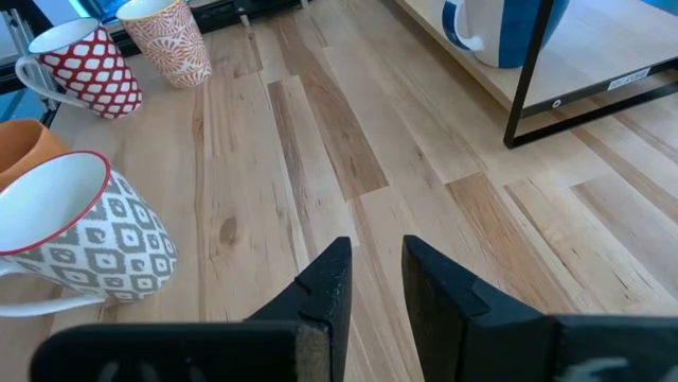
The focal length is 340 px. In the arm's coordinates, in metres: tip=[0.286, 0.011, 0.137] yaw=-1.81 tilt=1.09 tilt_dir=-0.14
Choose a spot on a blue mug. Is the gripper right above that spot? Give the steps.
Blue mug: pixel (500, 19)
Spot straight below the gripper: (405, 371)
Offset right in the image ≈ 0.109 m
Offset up in the image ≈ 0.230 m
Image right, in the arm's axes = (cos(yaw), sin(yaw)) = (cos(-1.81), sin(-1.81)) = (-0.237, -0.972)
Image up, in the arm's axes = (-sin(yaw), cos(yaw)) = (0.972, -0.237)
Move = offset right × image right + offset up × image up = 0.109 × (-0.237, -0.972) + 0.230 × (0.972, -0.237) = (0.198, -0.160) m
Target = tip + move = (0.286, 0.011) + (0.198, -0.160) = (0.484, -0.149) m
Distance to move = √(0.198² + (-0.160)²) = 0.255 m
Lined up (within 0.02 m)? 0.255 ≥ 0.02, so no
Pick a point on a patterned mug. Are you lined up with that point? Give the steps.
Patterned mug: pixel (159, 21)
Spot straight below the gripper: (405, 371)
Offset right in the image ≈ -0.248 m
Offset up in the image ≈ 0.367 m
Image right, in the arm's axes = (cos(yaw), sin(yaw)) = (cos(-1.81), sin(-1.81)) = (-0.237, -0.972)
Image up, in the arm's axes = (-sin(yaw), cos(yaw)) = (0.972, -0.237)
Move = offset right × image right + offset up × image up = -0.248 × (-0.237, -0.972) + 0.367 × (0.972, -0.237) = (0.415, 0.154) m
Target = tip + move = (0.286, 0.011) + (0.415, 0.154) = (0.701, 0.165) m
Distance to move = √(0.415² + 0.154²) = 0.443 m
Lined up (within 0.02 m)? 0.443 ≥ 0.02, so no
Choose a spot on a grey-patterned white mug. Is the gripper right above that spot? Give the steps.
Grey-patterned white mug: pixel (83, 233)
Spot straight below the gripper: (405, 371)
Offset right in the image ≈ -0.187 m
Offset up in the image ≈ 0.061 m
Image right, in the arm's axes = (cos(yaw), sin(yaw)) = (cos(-1.81), sin(-1.81)) = (-0.237, -0.972)
Image up, in the arm's axes = (-sin(yaw), cos(yaw)) = (0.972, -0.237)
Move = offset right × image right + offset up × image up = -0.187 × (-0.237, -0.972) + 0.061 × (0.972, -0.237) = (0.104, 0.167) m
Target = tip + move = (0.286, 0.011) + (0.104, 0.167) = (0.390, 0.178) m
Distance to move = √(0.104² + 0.167²) = 0.197 m
Lined up (within 0.02 m)? 0.197 ≥ 0.02, so no
